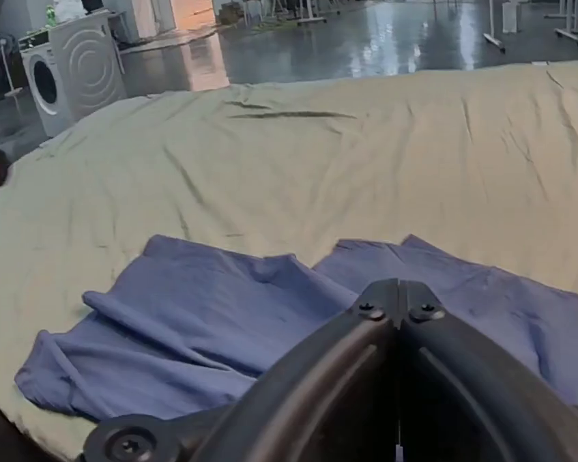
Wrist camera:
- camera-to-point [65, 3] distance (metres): 2.33
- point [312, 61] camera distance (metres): 3.47
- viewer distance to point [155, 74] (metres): 4.44
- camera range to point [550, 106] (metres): 0.68
